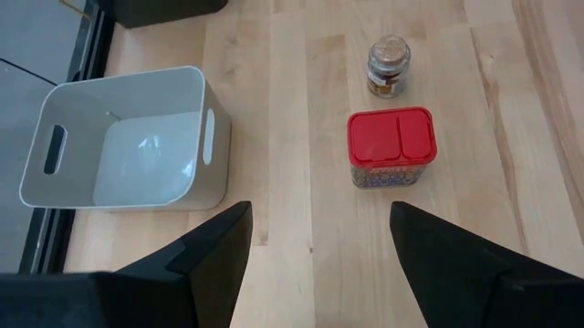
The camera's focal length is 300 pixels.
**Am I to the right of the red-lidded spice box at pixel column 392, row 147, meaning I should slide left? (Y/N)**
N

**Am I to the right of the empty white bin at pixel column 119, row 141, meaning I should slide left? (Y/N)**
Y

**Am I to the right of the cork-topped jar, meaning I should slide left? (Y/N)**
N

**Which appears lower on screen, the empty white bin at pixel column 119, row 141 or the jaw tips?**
the jaw tips

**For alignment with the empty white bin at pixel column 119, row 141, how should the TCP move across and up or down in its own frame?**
0.237 m left; 0.044 m down

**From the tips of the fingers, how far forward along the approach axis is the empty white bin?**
roughly 0.271 m

